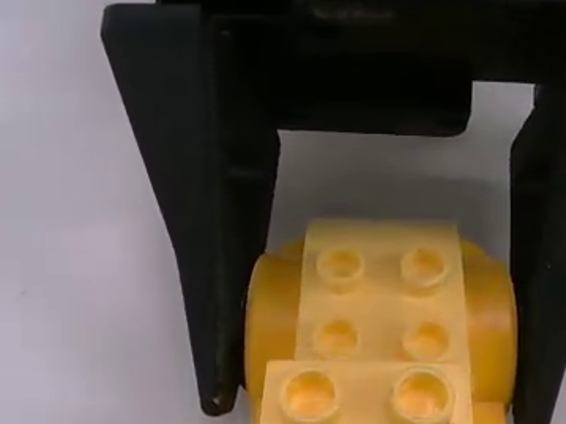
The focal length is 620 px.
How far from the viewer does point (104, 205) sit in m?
0.19

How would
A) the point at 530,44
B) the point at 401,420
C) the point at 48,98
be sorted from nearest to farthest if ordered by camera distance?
1. the point at 401,420
2. the point at 530,44
3. the point at 48,98

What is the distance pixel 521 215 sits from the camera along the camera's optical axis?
0.464ft

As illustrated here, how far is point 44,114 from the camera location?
8.70 inches

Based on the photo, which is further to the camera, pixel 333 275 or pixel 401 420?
pixel 333 275

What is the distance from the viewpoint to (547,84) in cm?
12.8

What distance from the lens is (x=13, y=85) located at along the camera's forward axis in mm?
233

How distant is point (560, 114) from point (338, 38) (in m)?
0.04

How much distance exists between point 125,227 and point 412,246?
9.6cm

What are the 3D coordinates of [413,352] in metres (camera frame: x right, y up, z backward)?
(0.023, -0.025, -0.106)

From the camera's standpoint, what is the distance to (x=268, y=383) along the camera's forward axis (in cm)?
10.0

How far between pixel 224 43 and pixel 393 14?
0.03m

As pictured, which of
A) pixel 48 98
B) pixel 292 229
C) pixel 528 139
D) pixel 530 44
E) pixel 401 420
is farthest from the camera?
pixel 48 98

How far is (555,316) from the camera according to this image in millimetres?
110

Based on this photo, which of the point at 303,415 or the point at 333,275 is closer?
the point at 303,415

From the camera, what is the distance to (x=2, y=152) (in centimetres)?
21.1

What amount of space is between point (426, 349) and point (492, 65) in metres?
0.06

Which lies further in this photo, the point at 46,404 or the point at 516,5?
the point at 46,404

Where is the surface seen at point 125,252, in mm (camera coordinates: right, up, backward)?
(-44, -12, -180)

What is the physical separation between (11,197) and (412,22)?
139mm

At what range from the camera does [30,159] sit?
0.21 metres

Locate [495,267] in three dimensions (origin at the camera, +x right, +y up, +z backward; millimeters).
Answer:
(45, -11, -125)
